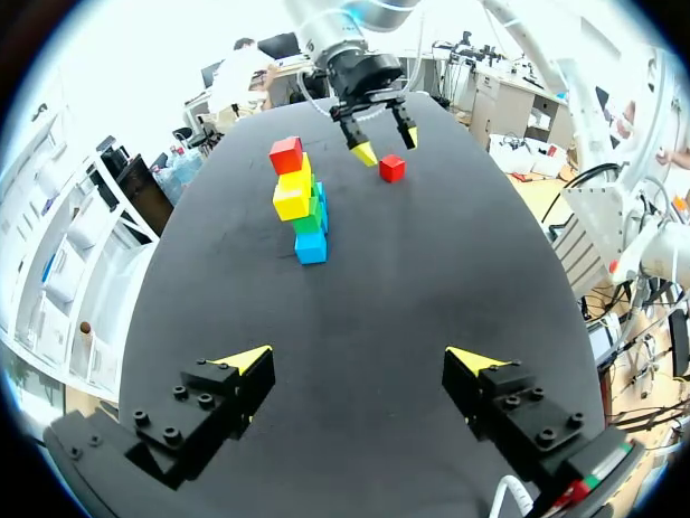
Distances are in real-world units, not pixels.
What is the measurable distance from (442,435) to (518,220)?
0.314m

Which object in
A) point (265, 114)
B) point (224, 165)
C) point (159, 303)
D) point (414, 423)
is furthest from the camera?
point (265, 114)

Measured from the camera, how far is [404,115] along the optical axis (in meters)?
0.333

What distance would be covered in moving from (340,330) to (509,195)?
35.0 cm

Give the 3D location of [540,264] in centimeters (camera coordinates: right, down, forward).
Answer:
(26.7, 0.6, 24.1)

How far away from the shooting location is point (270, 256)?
301 mm

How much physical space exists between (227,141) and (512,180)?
1971 mm

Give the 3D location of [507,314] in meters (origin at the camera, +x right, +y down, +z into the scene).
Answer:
(0.182, 0.062, 0.214)

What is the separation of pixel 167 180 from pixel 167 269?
1.802 m

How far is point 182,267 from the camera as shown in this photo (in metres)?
0.314

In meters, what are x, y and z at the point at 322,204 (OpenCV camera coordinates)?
(-0.030, -0.073, 0.307)

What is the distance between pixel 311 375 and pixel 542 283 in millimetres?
302

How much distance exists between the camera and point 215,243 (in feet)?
1.090

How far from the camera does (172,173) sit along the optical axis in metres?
1.519

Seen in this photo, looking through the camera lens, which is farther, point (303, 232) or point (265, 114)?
point (265, 114)

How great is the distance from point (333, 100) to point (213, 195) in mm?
517

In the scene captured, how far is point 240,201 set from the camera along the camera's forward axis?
1.256 feet

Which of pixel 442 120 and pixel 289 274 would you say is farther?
pixel 442 120

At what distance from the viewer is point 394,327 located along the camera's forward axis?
0.751ft

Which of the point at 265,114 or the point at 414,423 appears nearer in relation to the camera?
the point at 414,423

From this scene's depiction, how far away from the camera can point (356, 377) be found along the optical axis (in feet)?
0.671

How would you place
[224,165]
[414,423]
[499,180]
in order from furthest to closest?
[224,165], [499,180], [414,423]

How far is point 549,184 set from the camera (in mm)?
1454
